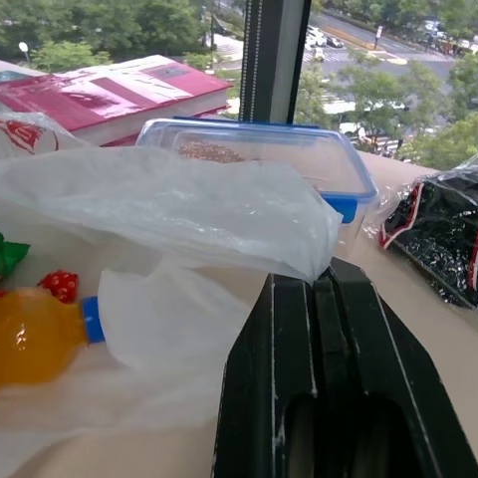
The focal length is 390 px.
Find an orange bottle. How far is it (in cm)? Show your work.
Position in the image: (20, 338)
Endpoints: (11, 292), (32, 382)
Apparent span = √((32 − 11)² + (382 − 292)²) = 92 px
Real span ≈ 5.0 cm
Depth = focal length × real span ÷ apparent span = 390 × 5.0 ÷ 92 = 21.2 cm
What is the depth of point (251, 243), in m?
0.094
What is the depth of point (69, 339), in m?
0.223
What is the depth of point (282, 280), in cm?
7.7
